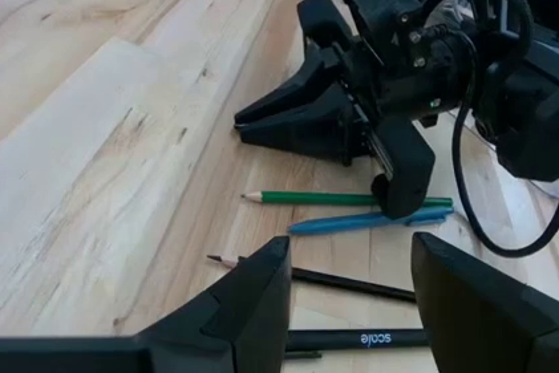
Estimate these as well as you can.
To line up with the teal-blue pen at column 365, row 218, the gripper should sidestep right.
The position of the teal-blue pen at column 365, row 218, relative to the green pencil at column 347, row 198 in the camera's left/right, up/down and forward/back directions, is 0.5 in to the right, 0.5 in down and 0.4 in back.
